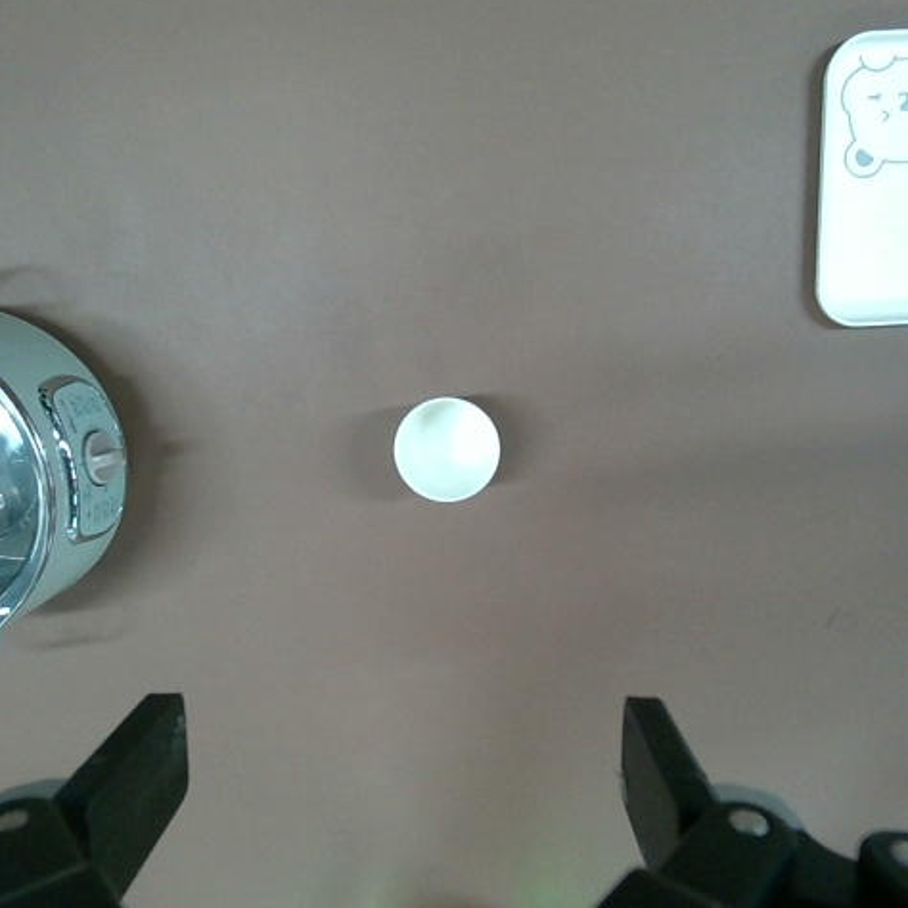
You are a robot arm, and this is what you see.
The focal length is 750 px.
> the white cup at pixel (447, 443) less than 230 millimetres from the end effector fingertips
no
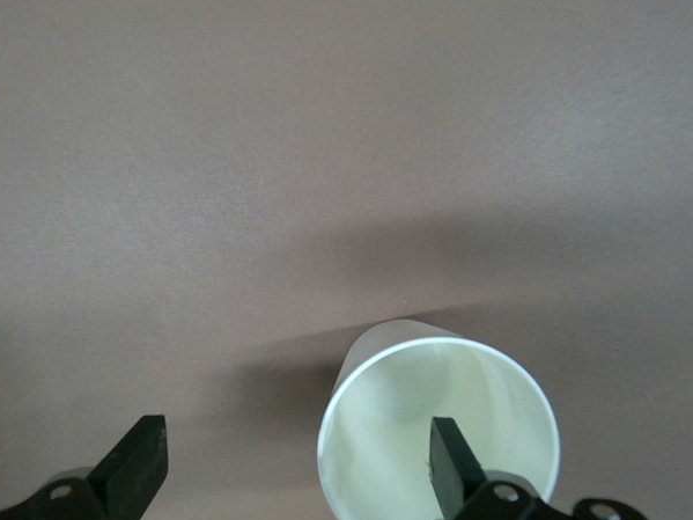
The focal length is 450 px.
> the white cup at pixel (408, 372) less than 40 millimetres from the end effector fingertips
no
